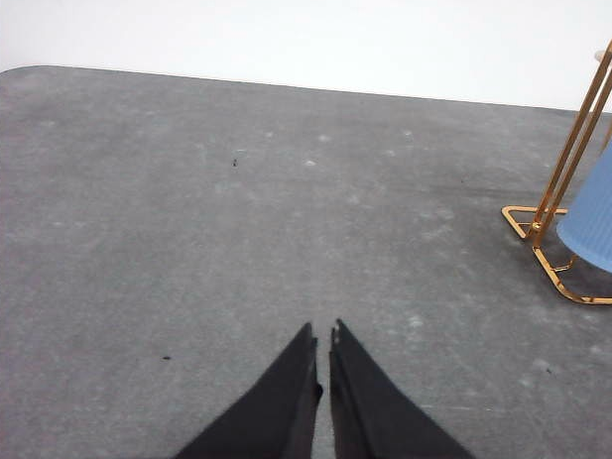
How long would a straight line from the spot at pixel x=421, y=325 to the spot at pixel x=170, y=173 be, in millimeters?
My estimate is 275 mm.

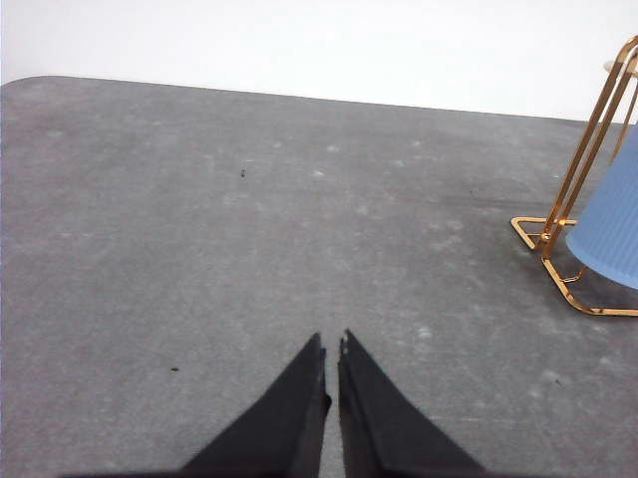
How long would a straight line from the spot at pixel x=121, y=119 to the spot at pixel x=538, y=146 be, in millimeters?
My estimate is 535 mm.

